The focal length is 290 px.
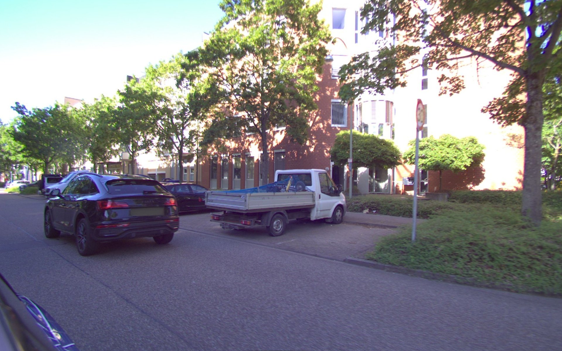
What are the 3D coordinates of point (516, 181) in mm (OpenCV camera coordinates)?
(14706, 353, 18482)

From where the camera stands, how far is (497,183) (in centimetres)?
1868

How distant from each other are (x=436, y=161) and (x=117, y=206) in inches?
660

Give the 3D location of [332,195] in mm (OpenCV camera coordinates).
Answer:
(1763, 686, 10156)

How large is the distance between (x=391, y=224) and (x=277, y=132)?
15343 mm

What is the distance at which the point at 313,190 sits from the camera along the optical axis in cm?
929

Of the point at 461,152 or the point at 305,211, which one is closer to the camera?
the point at 305,211

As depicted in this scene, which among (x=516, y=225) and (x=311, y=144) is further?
(x=311, y=144)

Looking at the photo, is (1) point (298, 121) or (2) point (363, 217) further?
(1) point (298, 121)

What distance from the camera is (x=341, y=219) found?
34.5ft

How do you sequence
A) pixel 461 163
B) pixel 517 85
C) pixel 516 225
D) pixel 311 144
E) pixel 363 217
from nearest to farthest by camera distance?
pixel 516 225
pixel 517 85
pixel 363 217
pixel 461 163
pixel 311 144

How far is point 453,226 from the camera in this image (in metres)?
5.86

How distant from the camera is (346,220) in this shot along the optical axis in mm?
10636

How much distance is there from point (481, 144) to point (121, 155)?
4104 cm

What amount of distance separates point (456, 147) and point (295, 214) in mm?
12690

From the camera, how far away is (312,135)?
2166cm

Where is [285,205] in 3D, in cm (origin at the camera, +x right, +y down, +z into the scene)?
(14, 83, 838)

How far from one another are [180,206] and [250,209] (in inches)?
87.3

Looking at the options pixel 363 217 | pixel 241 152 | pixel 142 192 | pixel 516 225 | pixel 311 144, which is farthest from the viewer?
pixel 241 152

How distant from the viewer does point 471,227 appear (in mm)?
5498

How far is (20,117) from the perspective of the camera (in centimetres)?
3378

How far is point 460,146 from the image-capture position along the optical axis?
1767 centimetres

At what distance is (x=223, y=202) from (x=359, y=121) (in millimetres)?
16354
